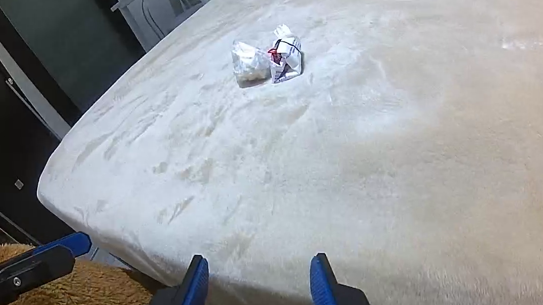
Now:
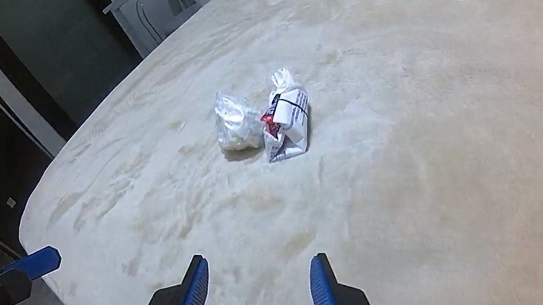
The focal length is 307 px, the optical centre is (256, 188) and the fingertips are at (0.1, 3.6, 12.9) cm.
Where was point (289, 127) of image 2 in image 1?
[288, 56]
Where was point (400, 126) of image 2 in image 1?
[367, 51]
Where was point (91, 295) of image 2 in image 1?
[121, 202]
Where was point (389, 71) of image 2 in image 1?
[361, 26]
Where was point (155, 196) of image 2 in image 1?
[183, 115]
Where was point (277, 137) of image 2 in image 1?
[280, 64]
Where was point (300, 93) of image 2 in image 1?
[296, 40]
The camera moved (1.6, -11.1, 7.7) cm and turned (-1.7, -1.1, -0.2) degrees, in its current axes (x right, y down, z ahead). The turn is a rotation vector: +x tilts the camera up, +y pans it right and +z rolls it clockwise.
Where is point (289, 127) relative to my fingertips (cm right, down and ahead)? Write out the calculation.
In image 1: (288, 56)
Lens distortion: too large to triangulate
Depth: about 24.5 cm
Right of the camera = (x - centre x) * depth / focal length = (289 - 256) * 24.5 / 307 = 2.6 cm
Down from the camera = (y - centre y) * depth / focal length = (127 - 188) * 24.5 / 307 = -4.9 cm
From the fingertips = (right, down, depth) - fingertips = (2.6, -4.9, 24.5) - (0.1, 3.6, 12.9) = (2.5, -8.5, 11.6) cm
Would the fingertips close on that exact spot? no
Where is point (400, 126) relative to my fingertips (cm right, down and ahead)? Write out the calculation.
In image 1: (367, 51)
Lens distortion: too large to triangulate
Depth: about 21.4 cm
Right of the camera: about 11.1 cm
Down from the camera: about -4.8 cm
From the fingertips = (right, down, depth) - fingertips = (11.1, -4.8, 21.4) - (0.1, 3.6, 12.9) = (11.0, -8.4, 8.5) cm
Would the fingertips close on that exact spot? no
